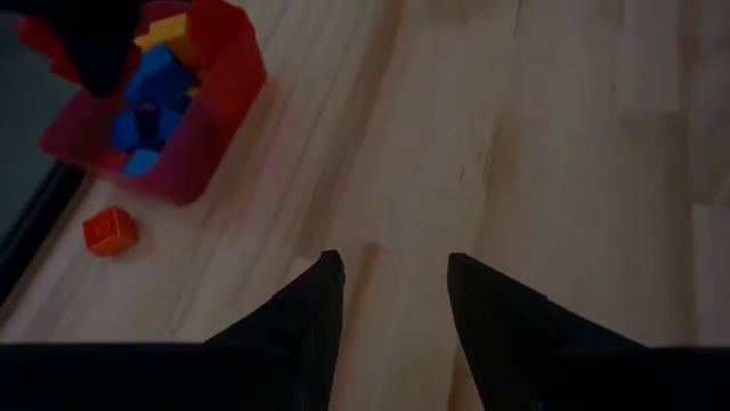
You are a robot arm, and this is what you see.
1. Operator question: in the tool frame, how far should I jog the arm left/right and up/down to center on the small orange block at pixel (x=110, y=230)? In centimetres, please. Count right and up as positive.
(-23.3, -7.0)
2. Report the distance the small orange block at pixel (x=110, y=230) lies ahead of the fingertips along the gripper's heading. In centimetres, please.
19.3
